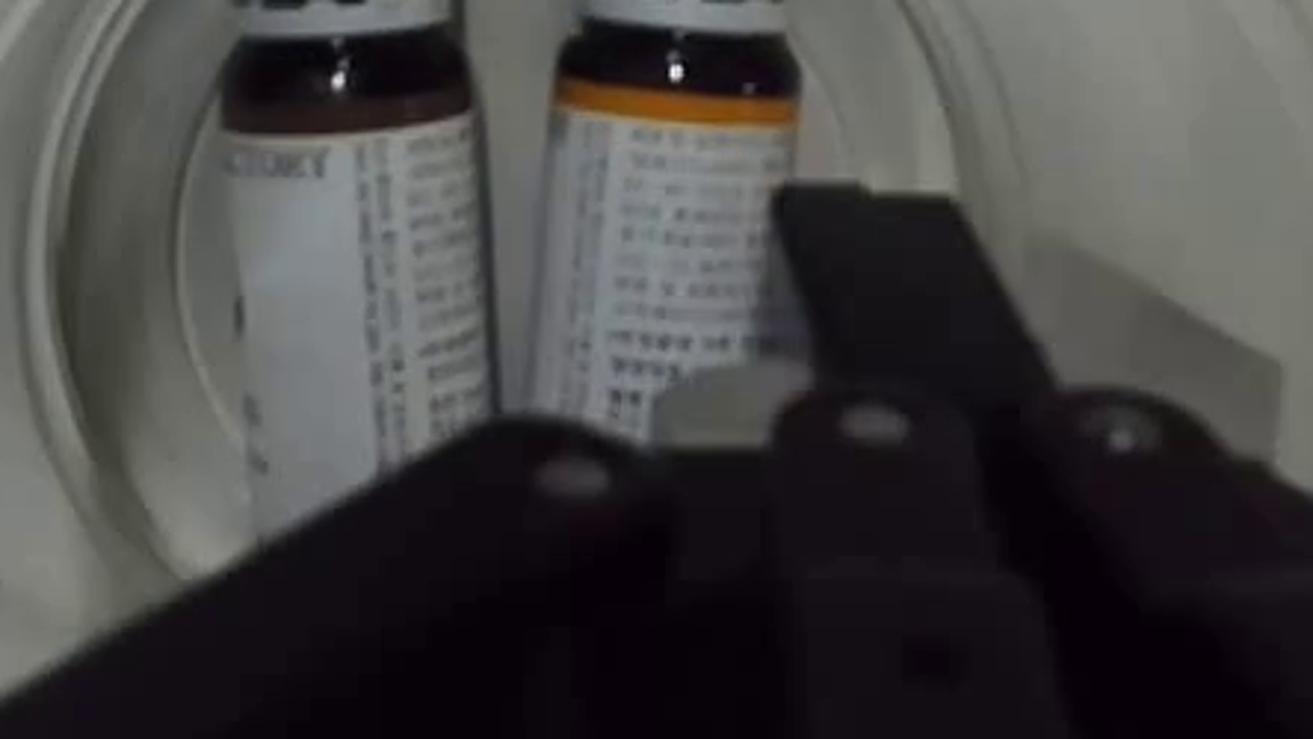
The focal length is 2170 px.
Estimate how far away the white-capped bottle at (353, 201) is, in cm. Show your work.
True span ≈ 2.3 cm
Opposite edges: (228, 212), (482, 191)
Apparent span = √((482 − 228)² + (212 − 191)²) = 255 px
Distance = focal length × true span / apparent span = 2170 × 2.3 / 255 = 19.6 cm
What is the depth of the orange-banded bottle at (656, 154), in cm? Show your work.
True span ≈ 2.3 cm
Opposite edges: (549, 144), (794, 168)
Apparent span = √((794 − 549)² + (168 − 144)²) = 246 px
Distance = focal length × true span / apparent span = 2170 × 2.3 / 246 = 20.3 cm
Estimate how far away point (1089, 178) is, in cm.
22.8
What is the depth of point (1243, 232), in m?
0.23
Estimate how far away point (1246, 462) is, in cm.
12.4
